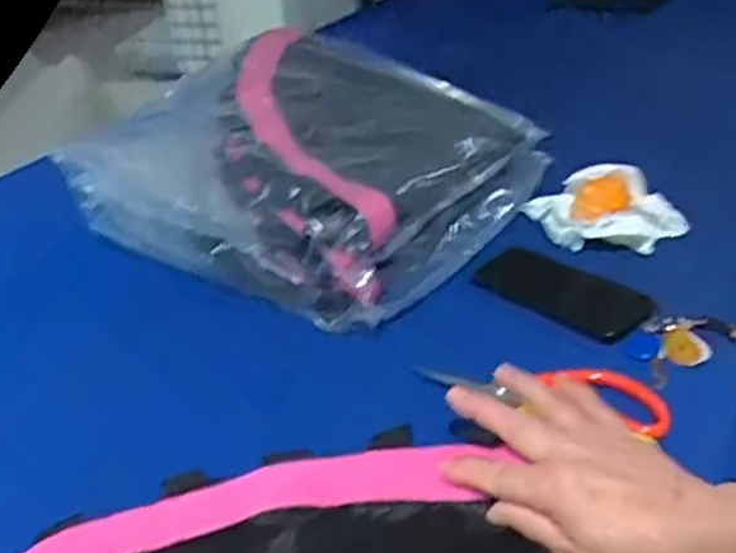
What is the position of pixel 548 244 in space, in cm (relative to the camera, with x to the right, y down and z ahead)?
(19.5, -3.4, 81.2)

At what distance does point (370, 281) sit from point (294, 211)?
0.100 metres

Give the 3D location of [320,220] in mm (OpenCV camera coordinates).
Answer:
(-43, -51, 686)

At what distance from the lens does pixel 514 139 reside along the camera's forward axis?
37.34 inches

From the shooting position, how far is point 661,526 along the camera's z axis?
0.411 m

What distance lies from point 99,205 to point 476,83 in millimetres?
919

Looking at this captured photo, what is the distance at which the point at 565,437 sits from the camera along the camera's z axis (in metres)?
0.475

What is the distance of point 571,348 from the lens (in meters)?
0.675

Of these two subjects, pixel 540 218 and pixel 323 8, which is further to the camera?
pixel 323 8

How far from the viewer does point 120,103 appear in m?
2.103

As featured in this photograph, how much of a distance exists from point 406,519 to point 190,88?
1.868ft

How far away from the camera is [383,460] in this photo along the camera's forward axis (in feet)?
1.746

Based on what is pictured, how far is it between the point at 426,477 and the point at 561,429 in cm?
10.2

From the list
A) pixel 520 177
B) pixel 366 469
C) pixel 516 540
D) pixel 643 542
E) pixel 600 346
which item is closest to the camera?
pixel 643 542

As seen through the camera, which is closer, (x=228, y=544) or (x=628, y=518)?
(x=628, y=518)

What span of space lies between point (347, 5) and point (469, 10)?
1.496 feet

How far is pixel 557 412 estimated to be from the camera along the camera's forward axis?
1.615 feet

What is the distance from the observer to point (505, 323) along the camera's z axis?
70.0 centimetres

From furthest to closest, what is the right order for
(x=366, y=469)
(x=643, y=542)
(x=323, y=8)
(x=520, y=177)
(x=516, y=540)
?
1. (x=323, y=8)
2. (x=520, y=177)
3. (x=366, y=469)
4. (x=516, y=540)
5. (x=643, y=542)

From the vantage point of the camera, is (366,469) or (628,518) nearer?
(628,518)

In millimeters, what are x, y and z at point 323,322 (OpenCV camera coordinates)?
(-42, 44, 718)

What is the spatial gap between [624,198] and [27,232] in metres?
0.661

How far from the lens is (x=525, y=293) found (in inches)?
28.95
